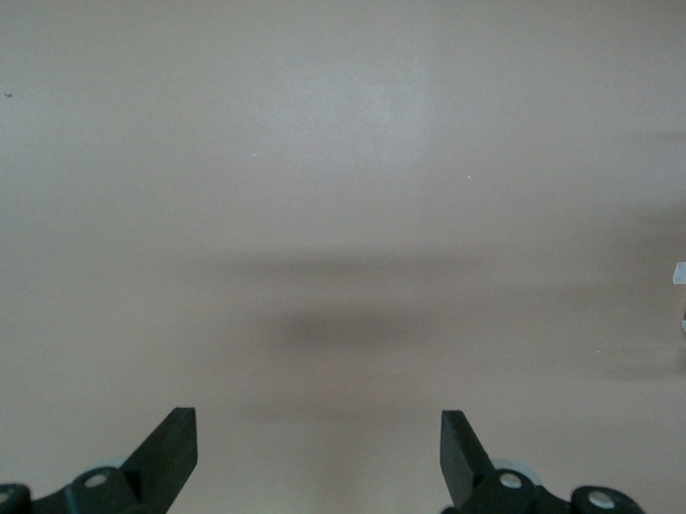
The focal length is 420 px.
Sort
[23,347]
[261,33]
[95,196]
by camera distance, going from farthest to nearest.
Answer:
[23,347]
[95,196]
[261,33]

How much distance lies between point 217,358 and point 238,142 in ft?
0.97

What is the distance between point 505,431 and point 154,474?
0.60 metres

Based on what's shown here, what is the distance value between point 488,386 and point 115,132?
601mm

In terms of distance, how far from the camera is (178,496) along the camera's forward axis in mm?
634

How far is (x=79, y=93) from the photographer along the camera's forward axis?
0.50m

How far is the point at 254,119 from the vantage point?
1.670 feet

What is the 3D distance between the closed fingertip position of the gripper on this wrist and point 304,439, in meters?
0.49

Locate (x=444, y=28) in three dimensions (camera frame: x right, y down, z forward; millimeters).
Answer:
(115, -274, 484)

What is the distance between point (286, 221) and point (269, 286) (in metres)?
0.09

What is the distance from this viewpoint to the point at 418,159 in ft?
1.70

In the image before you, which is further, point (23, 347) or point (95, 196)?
point (23, 347)

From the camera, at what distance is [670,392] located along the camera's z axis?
1.942 feet

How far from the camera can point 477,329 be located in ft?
1.87

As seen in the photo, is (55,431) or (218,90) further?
(55,431)

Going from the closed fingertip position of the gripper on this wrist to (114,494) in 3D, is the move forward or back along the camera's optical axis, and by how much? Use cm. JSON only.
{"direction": "back", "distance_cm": 6.4}

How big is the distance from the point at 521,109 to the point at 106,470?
21.27 inches

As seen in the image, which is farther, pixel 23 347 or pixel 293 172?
pixel 23 347

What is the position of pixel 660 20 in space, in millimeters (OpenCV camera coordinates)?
(365, -280, 481)

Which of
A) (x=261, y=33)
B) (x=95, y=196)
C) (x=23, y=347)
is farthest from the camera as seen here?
(x=23, y=347)

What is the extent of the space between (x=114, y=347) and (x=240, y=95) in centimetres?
38.5

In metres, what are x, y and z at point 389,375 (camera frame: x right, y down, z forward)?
(0.061, 0.161, 0.587)

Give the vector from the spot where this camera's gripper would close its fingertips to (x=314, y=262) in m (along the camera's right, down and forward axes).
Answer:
(-0.032, -0.061, 0.386)

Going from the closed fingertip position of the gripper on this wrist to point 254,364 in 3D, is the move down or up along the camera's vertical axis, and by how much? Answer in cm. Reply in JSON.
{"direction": "down", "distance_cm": 8.3}

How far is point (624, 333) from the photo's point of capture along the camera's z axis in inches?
22.51

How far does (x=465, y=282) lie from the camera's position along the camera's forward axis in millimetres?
556

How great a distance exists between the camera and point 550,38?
48.5cm
